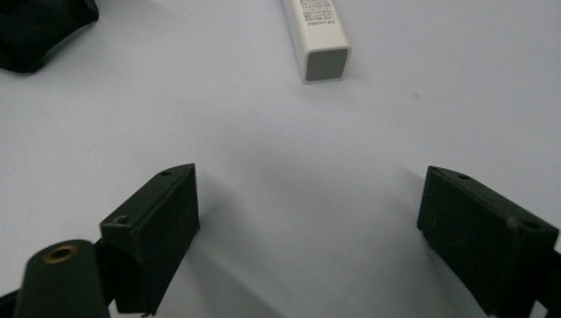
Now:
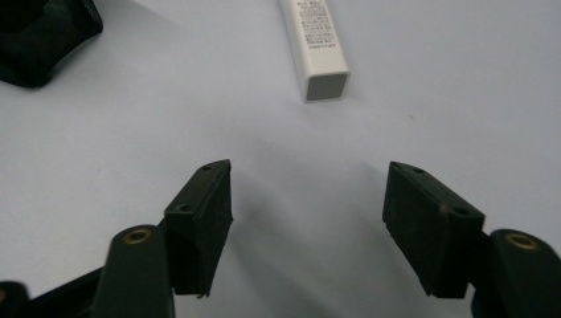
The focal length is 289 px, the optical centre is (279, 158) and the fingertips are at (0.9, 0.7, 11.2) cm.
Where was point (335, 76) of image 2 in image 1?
[335, 51]
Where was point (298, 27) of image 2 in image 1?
[296, 5]
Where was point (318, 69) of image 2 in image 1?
[317, 44]
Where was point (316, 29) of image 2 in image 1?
[315, 7]
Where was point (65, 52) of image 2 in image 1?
[59, 38]
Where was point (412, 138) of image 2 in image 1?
[420, 119]
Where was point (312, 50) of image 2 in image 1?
[311, 26]
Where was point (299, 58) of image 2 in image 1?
[298, 37]
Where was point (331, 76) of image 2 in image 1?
[331, 51]
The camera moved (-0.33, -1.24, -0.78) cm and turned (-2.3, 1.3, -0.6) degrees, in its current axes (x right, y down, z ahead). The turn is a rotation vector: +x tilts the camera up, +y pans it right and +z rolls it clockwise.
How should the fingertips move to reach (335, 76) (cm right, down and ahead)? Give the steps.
Same point in image 1: (335, 51)
Lens distortion: small
Corrected for the turn = (335, 51) rotated by (2.3, -1.3, 0.6) degrees = (330, 39)
Parallax in y = 39 - 76 = -37 px
Pixels from centre = 39 - 158 = -119 px
Depth = (focal length × move down - pixels from centre × move ahead) / parallax = (289 × (-1.24) - (-119) × (-0.78)) / (-37) = (-358.36 - 92.82) / (-37) = -451.18 / (-37) = 12.2 cm
Right of the camera = (x - centre x) × depth / focal length = (335 - 279) × 12.2 / 289 = 2.4 cm
Down from the camera = (y - centre y) × depth / focal length = (76 - 158) × 12.2 / 289 = -3.5 cm
From the fingertips = (right, down, depth) - fingertips = (2.4, -3.5, 12.2) - (0.9, 0.7, 11.2) = (1.5, -4.2, 1.0) cm
If I closed now, would that point be between the fingertips? no
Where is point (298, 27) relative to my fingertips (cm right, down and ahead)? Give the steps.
Same point in image 1: (296, 5)
Lens distortion: small
Corrected for the turn = (296, 5) rotated by (2.3, -1.3, 0.6) degrees = (291, -10)
Parallax in y = -10 - 27 = -37 px
Pixels from centre = -10 - 158 = -168 px
Depth = (focal length × move down - pixels from centre × move ahead) / parallax = (289 × (-1.24) - (-168) × (-0.78)) / (-37) = (-358.36 - 131.04) / (-37) = -489.4 / (-37) = 13.2 cm
Right of the camera = (x - centre x) × depth / focal length = (298 - 279) × 13.2 / 289 = 0.9 cm
Down from the camera = (y - centre y) × depth / focal length = (27 - 158) × 13.2 / 289 = -6.0 cm
From the fingertips = (right, down, depth) - fingertips = (0.9, -6.0, 13.2) - (0.9, 0.7, 11.2) = (0.0, -6.7, 2.0) cm
If I closed now, would that point be between the fingertips? no
